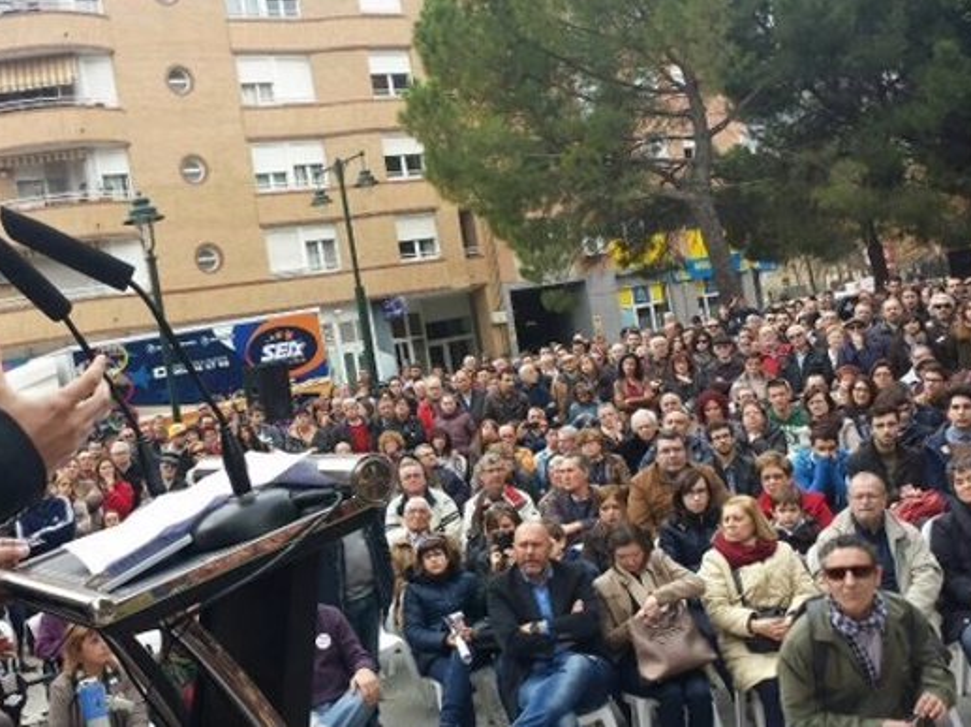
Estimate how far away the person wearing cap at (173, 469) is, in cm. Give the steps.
Opposite edges: (171, 453), (171, 490)
Actual size ≈ 20.6 cm
Size in the image = 490 - 453 = 37 px
Focal length ≈ 1130 px
Distance from the camera = focal length × actual size / size in the image = 1130 × 20.6 / 37 = 629.1 cm
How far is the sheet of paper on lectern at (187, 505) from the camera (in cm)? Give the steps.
Opposite edges: (84, 570), (313, 459)
Actual size ≈ 34.9 cm
Size in the image = √((313 - 84)² + (570 - 459)²) = 254 px
Distance from the camera = focal length × actual size / size in the image = 1130 × 34.9 / 254 = 155.3 cm
